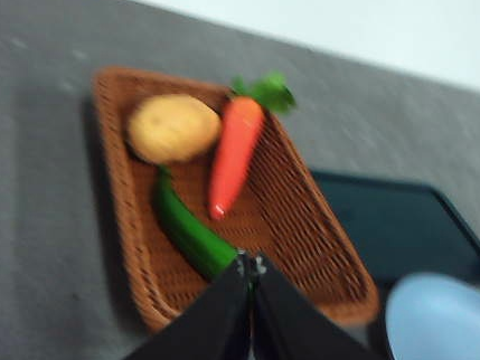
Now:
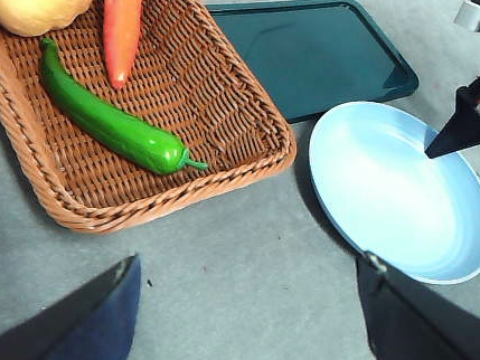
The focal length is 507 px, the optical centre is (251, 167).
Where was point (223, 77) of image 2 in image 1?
[312, 226]
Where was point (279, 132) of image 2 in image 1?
[361, 283]
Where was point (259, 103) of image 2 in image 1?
[344, 253]
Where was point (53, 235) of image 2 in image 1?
[126, 340]
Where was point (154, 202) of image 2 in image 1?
hidden
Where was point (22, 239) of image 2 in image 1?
[98, 338]
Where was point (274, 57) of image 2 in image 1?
[358, 223]
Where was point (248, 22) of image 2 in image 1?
[337, 189]
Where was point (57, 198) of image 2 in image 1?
[149, 296]
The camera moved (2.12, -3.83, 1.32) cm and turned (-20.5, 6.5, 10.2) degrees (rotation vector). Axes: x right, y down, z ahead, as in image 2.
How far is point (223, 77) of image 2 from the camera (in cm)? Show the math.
In image 1: (312, 226)
Lens distortion: small
Corrected for the turn = (312, 226) rotated by (20.5, -6.5, -10.2) degrees = (248, 36)
Shift in y = 36 - 77 = -41 px
Pixels from centre = 36 - 167 = -131 px
Depth = (focal length * move down - pixels from centre * move ahead) / shift = (507 * (-3.83) - (-131) * 1.32) / (-41) = (-1941.81 - (-172.92)) / (-41) = -1768.89 / (-41) = 43.1 cm
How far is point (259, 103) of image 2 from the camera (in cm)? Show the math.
In image 1: (344, 253)
Lens distortion: small
Corrected for the turn = (344, 253) rotated by (20.5, -6.5, -10.2) degrees = (283, 58)
Shift in y = 58 - 103 = -45 px
Pixels from centre = 58 - 167 = -109 px
Depth = (focal length * move down - pixels from centre * move ahead) / shift = (507 * (-3.83) - (-109) * 1.32) / (-45) = (-1941.81 - (-143.88)) / (-45) = -1797.93 / (-45) = 40.0 cm
